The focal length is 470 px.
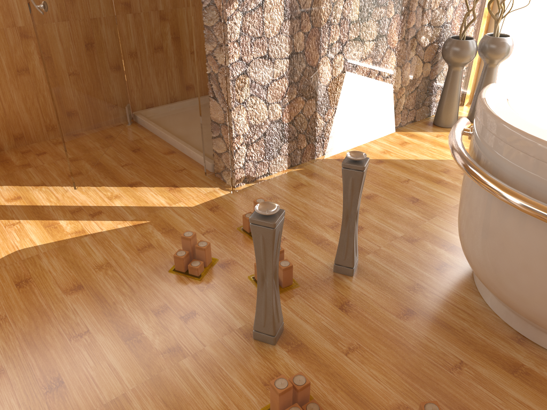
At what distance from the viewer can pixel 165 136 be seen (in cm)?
284

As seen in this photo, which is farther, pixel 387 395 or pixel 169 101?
pixel 169 101

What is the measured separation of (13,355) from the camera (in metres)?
1.45

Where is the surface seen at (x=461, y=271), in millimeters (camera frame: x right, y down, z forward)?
(711, 254, 1794)

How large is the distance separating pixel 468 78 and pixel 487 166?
87.6 inches

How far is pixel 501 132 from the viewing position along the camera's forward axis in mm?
1241

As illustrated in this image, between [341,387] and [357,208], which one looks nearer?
[341,387]

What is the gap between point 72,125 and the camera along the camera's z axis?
225 cm

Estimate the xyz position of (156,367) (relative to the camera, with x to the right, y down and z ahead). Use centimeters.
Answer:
(-35, 48, 142)

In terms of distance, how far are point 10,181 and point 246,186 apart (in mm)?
1211

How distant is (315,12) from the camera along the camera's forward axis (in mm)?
2184

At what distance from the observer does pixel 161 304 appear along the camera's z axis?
1.65 m

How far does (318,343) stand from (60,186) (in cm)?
160

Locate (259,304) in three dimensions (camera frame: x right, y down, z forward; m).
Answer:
(-0.04, 0.30, 1.44)

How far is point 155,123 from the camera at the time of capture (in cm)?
298

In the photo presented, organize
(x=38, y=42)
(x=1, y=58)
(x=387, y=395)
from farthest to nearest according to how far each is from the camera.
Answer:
1. (x=1, y=58)
2. (x=38, y=42)
3. (x=387, y=395)

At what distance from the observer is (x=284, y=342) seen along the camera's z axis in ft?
4.91

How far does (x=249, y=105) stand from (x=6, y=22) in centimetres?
144

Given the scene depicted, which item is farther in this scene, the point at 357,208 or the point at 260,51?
the point at 260,51

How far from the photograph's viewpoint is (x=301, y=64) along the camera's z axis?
226cm

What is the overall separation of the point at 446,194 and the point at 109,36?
2046mm

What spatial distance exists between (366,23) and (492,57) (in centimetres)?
95

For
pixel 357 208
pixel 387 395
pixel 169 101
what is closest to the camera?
pixel 387 395
